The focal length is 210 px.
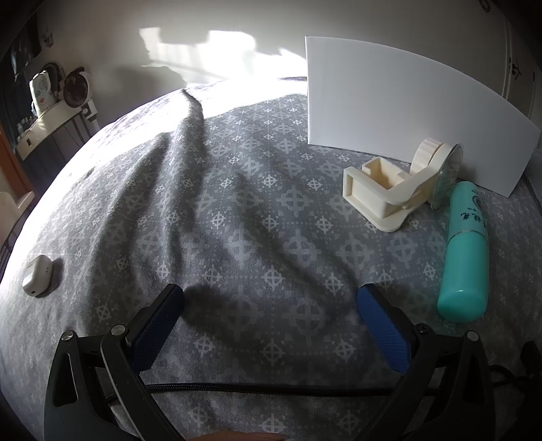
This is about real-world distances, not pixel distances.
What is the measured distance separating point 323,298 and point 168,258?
0.095m

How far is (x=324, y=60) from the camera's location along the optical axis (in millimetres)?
130

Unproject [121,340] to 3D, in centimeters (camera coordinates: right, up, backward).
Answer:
(-5.5, -4.4, -5.4)

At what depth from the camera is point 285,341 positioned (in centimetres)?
8.9

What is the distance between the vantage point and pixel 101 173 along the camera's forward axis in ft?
0.711

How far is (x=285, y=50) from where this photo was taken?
764 mm

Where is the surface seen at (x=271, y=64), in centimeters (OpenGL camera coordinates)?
(1.8, 78.6, -82.5)

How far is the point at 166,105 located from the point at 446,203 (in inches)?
19.95

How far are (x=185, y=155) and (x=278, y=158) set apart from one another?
9.4 cm

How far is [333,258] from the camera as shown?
4.61 inches

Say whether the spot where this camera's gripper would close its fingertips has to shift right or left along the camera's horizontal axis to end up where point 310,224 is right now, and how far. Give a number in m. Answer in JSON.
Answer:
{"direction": "right", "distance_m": 0.028}

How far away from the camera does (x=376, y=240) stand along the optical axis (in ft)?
0.400

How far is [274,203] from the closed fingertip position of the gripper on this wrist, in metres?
0.051

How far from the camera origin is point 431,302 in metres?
0.090

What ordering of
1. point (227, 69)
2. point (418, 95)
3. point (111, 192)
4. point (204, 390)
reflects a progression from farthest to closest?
point (227, 69) > point (111, 192) > point (418, 95) > point (204, 390)

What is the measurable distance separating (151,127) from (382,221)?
14.18 inches

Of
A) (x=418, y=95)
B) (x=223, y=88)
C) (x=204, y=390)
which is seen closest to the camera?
(x=204, y=390)

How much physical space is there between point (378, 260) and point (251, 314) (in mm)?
81

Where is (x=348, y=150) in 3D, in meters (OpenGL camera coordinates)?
(0.081, 0.073, -0.192)

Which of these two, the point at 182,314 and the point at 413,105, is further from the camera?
the point at 413,105

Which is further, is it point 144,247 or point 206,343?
point 144,247

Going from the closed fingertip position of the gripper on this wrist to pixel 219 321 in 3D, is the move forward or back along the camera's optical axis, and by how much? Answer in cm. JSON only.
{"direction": "back", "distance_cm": 3.4}

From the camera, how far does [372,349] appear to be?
0.264 ft

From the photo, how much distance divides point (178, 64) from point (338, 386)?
49.71 inches

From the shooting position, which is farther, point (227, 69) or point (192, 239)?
point (227, 69)

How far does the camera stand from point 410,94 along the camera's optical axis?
122 millimetres

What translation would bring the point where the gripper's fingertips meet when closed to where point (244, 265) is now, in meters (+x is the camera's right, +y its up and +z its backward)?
(-0.013, 0.011, 0.016)
